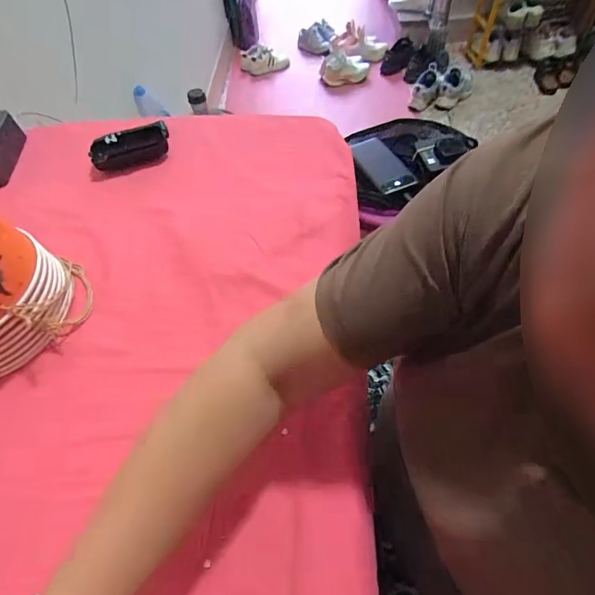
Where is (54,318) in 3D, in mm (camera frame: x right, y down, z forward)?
(-255, 22, 395)

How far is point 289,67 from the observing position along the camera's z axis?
2372 mm

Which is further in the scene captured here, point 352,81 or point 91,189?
point 352,81

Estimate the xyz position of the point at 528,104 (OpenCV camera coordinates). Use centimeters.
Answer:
(118.6, -99.4, 194.0)

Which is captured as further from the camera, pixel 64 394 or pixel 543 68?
pixel 543 68

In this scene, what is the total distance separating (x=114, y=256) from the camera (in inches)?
18.44

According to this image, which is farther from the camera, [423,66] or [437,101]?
[423,66]

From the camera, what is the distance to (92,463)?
0.34 meters

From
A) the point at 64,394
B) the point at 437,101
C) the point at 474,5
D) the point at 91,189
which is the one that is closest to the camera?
the point at 64,394

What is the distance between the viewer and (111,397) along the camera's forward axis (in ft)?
1.21

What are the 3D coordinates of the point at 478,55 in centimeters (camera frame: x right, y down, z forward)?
(101.3, -135.3, 210.8)

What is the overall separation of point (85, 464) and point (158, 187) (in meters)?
0.36

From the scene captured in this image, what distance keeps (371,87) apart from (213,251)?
86.55 inches

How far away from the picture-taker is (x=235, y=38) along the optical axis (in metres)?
2.40

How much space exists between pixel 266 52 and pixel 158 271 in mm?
2475

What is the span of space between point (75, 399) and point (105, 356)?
0.05 m

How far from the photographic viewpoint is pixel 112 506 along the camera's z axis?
221 millimetres

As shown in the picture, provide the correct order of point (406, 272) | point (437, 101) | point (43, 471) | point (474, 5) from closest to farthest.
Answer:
point (406, 272), point (43, 471), point (437, 101), point (474, 5)

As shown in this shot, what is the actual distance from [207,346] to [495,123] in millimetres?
2022

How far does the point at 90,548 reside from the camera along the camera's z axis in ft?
0.69

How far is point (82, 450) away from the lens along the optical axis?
34.4 cm

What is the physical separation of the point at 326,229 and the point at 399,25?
2.53 meters

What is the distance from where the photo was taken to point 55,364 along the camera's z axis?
394 mm
